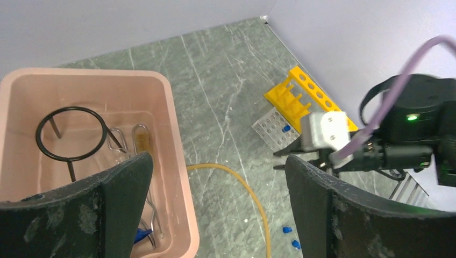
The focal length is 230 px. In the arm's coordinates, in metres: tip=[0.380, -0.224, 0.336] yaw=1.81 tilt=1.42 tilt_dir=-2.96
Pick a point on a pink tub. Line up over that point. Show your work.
Pink tub: at (179, 162)
Where the gripper would land: (160, 225)
Offset right in the image: about 0.001 m
Offset up in the image: about 0.066 m
Image right, in the arm's axes = (cos(yaw), sin(yaw)) = (cos(1.81), sin(1.81)) = (-0.237, 0.972)
Image up, in the arm's axes = (-sin(yaw), cos(yaw)) = (-0.972, -0.237)
Move = offset right * image right + offset up * image up = 0.001 * (-0.237, 0.972) + 0.066 * (-0.972, -0.237) = (-0.064, -0.015) m
Target = tip + move = (0.380, -0.224) + (-0.064, -0.015) = (0.316, -0.239) m
Length of the move = sqrt((-0.064)^2 + (-0.015)^2) = 0.066 m
Lined up to begin with (within 0.02 m)? 0.066 >= 0.02, so no
